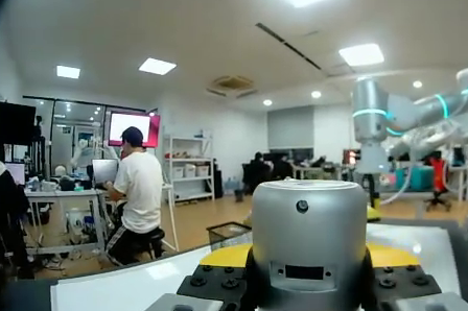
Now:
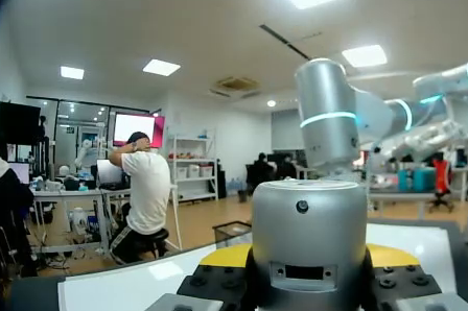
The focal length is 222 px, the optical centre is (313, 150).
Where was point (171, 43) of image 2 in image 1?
[167, 42]
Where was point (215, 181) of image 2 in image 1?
[212, 180]
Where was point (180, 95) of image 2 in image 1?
[176, 94]
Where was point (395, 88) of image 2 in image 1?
[392, 87]
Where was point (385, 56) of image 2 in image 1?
[382, 55]
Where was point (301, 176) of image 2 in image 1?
[298, 176]
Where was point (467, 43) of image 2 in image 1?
[464, 42]
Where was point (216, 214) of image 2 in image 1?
[213, 214]
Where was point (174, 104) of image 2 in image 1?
[170, 104]
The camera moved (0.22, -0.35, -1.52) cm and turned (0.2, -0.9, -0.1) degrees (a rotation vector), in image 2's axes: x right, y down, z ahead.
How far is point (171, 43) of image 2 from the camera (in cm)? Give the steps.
Same point in image 1: (167, 42)
Lens distortion: too large to triangulate
Depth by eye ≈ 241.5 cm
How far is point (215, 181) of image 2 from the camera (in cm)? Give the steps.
Same point in image 1: (212, 180)
Lens distortion: too large to triangulate
Depth by eye ≈ 491.9 cm
